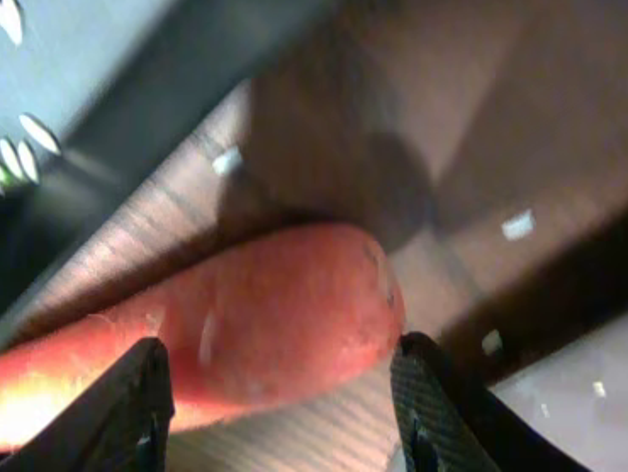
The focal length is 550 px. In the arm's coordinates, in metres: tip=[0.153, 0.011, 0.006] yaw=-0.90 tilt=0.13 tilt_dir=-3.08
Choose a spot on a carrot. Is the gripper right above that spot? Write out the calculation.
Carrot: at (275, 318)
Where the gripper would land: (276, 362)
Gap right in the image ≈ -0.001 m
Gap up in the image ≈ 0.007 m
Image right, in the arm's axes = (cos(yaw), sin(yaw)) = (cos(-0.90), sin(-0.90)) = (0.622, -0.783)
Image up, in the arm's axes = (-sin(yaw), cos(yaw)) = (0.783, 0.622)
Move = gap right · image right + gap up · image up = -0.001 · (0.622, -0.783) + 0.007 · (0.783, 0.622) = (0.005, 0.005) m
Goal = tip + move = (0.153, 0.011) + (0.005, 0.005) = (0.158, 0.016) m
Distance to move = √(0.005² + 0.005²) = 0.007 m
Lined up (within 0.02 m)? 0.007 < 0.02, so yes
